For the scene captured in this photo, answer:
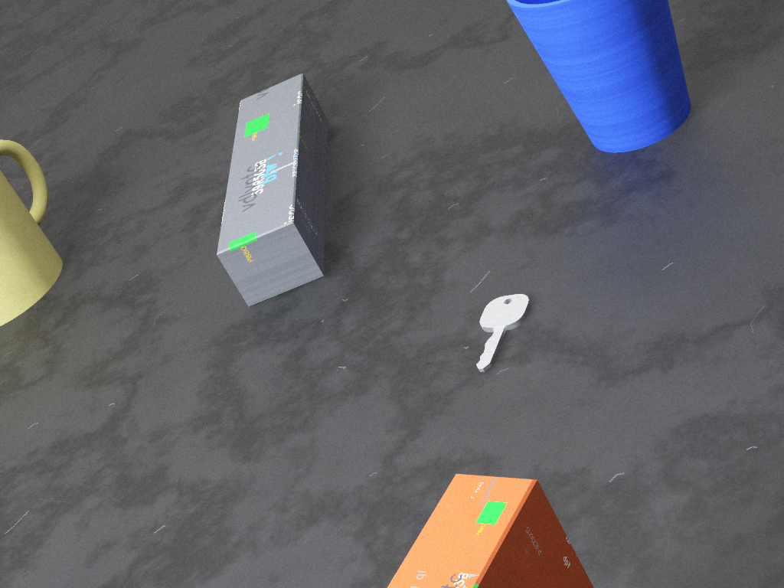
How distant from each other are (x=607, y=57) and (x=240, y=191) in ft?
0.723

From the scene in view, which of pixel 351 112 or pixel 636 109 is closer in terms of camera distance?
pixel 636 109

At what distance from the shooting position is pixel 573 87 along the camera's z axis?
68.1cm

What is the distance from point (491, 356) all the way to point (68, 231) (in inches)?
16.46

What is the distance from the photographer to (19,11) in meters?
1.462

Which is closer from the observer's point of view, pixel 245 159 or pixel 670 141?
pixel 670 141

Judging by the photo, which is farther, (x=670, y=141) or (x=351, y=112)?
(x=351, y=112)

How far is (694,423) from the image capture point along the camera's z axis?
1.706 feet

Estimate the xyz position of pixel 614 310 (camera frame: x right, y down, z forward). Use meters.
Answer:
(0.094, 0.007, 0.597)

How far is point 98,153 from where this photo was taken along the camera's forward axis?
1022mm

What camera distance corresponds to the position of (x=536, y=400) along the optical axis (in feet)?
1.876

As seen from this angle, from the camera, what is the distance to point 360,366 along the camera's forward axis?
25.51 inches

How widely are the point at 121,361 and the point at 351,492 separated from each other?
0.730ft

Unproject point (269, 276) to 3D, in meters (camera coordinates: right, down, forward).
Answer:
(-0.063, -0.009, 0.728)

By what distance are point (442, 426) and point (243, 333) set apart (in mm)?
169

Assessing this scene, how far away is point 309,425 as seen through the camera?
628mm

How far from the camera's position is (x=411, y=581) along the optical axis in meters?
0.389
